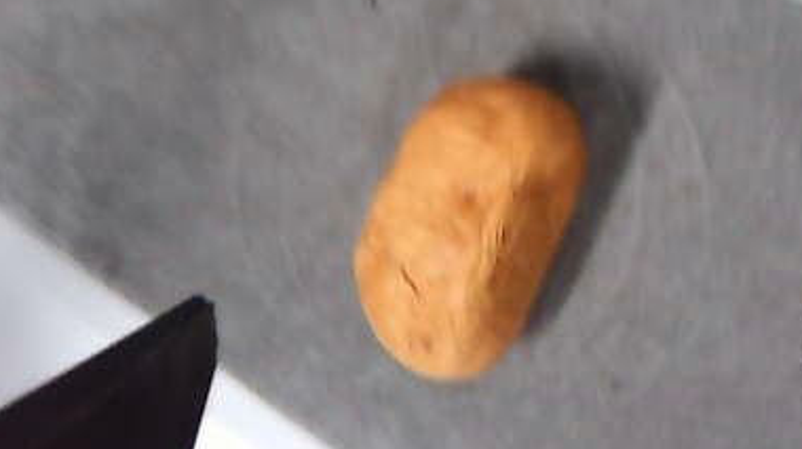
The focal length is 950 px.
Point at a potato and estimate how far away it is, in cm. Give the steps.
Pixel: (469, 224)
Opposite edges: (404, 365), (527, 81)
Apparent span = √((527 − 404)² + (365 − 81)²) = 309 px
True span ≈ 9.0 cm
Depth = focal length × true span / apparent span = 950 × 9.0 / 309 = 27.7 cm
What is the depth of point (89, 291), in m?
0.36
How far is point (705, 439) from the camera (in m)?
0.28
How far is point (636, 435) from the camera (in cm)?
29.1
